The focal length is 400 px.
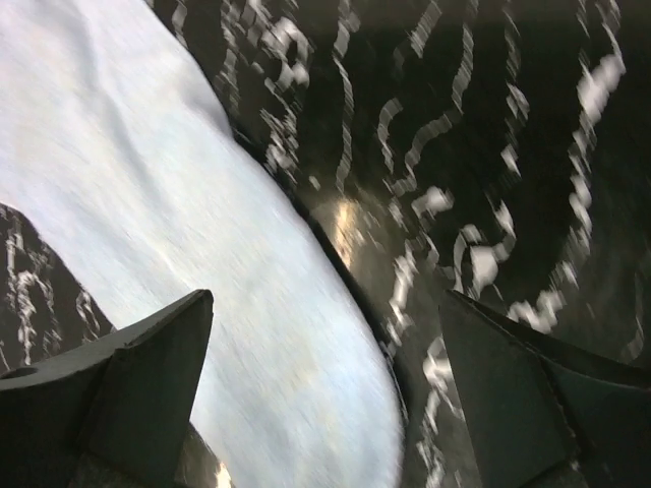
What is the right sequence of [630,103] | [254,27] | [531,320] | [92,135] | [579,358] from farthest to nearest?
[92,135] > [254,27] > [531,320] > [630,103] > [579,358]

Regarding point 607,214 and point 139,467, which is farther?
point 607,214

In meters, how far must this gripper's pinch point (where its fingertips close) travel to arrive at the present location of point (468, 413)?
0.061

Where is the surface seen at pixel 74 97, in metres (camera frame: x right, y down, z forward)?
(-0.227, -0.135, 0.350)

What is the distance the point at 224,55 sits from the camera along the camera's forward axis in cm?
28.8

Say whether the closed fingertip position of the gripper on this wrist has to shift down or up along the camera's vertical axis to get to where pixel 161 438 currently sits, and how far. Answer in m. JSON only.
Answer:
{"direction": "down", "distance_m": 0.031}

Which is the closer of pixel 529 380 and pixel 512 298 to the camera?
pixel 529 380

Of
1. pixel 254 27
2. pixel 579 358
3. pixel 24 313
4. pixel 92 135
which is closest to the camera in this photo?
pixel 579 358

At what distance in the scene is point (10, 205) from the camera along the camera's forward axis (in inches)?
15.19

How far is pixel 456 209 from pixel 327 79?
0.119m

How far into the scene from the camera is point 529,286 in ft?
0.759

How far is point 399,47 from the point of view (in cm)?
24.1

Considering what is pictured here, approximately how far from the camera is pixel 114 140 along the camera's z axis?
13.38 inches

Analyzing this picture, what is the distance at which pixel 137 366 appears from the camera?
92mm

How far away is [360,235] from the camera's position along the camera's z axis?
0.876 ft

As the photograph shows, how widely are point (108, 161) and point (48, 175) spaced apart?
0.238ft

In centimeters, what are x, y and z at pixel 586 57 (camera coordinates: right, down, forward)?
(13.4, -10.0, 20.6)

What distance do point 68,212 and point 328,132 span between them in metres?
0.262

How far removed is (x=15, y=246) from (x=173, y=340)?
41.5cm

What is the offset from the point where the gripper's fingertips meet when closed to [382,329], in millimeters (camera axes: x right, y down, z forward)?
(38, 36, 121)

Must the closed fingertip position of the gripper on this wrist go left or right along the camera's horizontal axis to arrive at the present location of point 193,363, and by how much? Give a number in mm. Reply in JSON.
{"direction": "left", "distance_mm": 43}

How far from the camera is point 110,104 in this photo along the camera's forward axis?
336 mm

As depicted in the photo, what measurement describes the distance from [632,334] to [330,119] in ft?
0.713

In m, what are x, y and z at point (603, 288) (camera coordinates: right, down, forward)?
(0.151, 0.022, 0.217)

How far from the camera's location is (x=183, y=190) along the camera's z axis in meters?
0.315

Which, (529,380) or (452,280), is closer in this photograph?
(529,380)

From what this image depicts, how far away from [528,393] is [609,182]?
176mm
